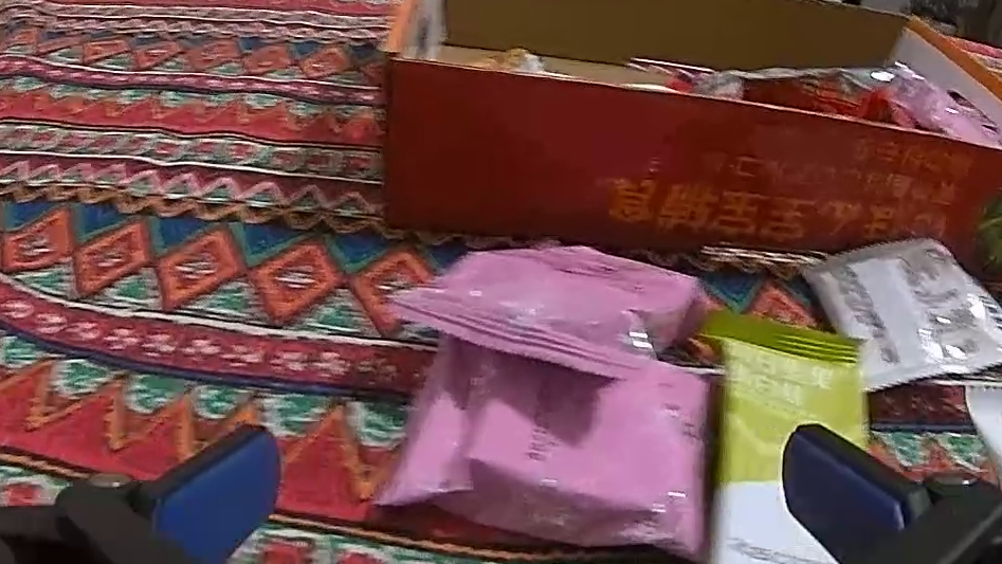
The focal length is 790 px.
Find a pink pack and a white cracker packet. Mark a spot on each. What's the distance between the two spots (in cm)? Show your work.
Pink pack: at (578, 308), depth ≈ 20.9 cm
White cracker packet: at (918, 317), depth ≈ 26.3 cm
Gap across the image ≈ 12.9 cm
Depth gap = 26.3 − 20.9 = 5.4 cm
Distance = √(gap across the image² + depth gap²) = √(12.9² + 5.4²) = 14.0 cm
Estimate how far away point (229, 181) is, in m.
0.320
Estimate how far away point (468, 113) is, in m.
0.280
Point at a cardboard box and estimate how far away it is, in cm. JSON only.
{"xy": [589, 156], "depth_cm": 29.0}
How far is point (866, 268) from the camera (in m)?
0.298
